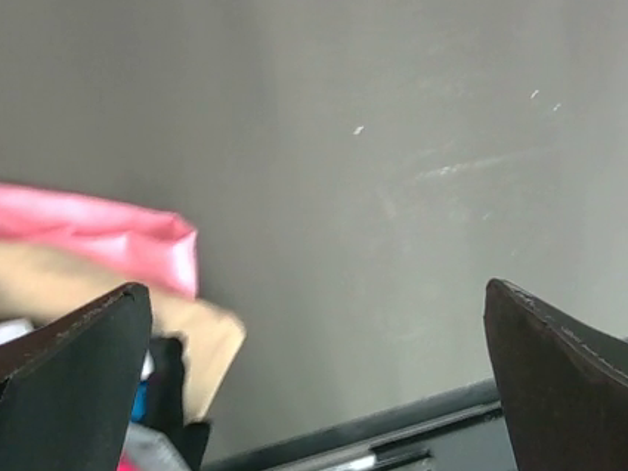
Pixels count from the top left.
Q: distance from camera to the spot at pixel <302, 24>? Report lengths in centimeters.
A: 35.5
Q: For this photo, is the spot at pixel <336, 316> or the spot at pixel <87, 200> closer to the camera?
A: spot at pixel <87, 200>
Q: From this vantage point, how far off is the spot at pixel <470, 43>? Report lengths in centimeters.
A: 38.2
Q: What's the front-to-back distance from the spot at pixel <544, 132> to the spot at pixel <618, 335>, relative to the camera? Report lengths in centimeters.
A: 7.9
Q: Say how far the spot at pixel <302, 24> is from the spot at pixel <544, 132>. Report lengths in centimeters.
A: 19.3
